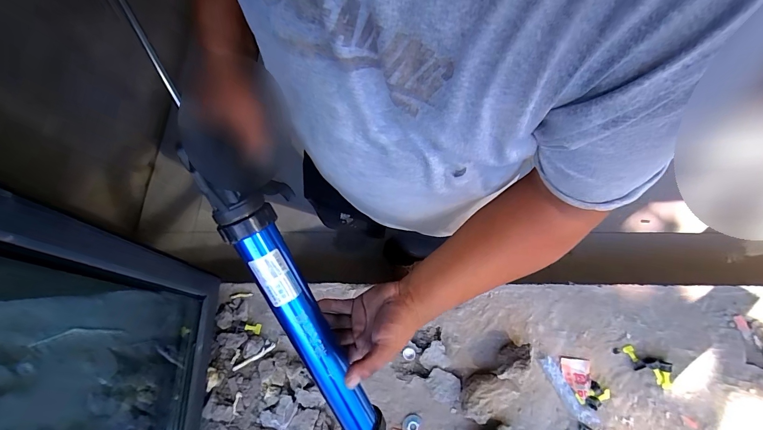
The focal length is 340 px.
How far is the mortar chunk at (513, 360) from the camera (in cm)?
85.2
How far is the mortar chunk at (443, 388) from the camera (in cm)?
85.3
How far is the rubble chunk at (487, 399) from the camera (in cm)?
83.3
